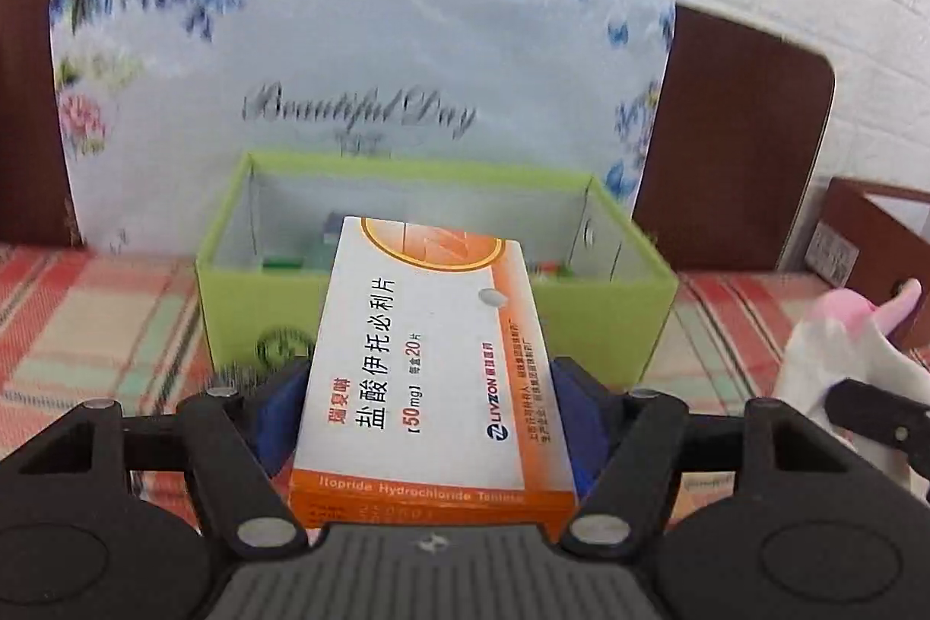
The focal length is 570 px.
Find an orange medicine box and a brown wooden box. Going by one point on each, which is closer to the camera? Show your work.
Orange medicine box: pixel (433, 420), depth ~ 11.9 cm
Brown wooden box: pixel (877, 238), depth ~ 44.1 cm
Depths: 11.9 < 44.1
Answer: orange medicine box
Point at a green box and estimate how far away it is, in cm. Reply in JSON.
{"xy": [601, 317], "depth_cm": 31.8}
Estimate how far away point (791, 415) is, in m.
0.082
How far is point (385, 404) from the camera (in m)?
0.121
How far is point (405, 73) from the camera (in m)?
0.398
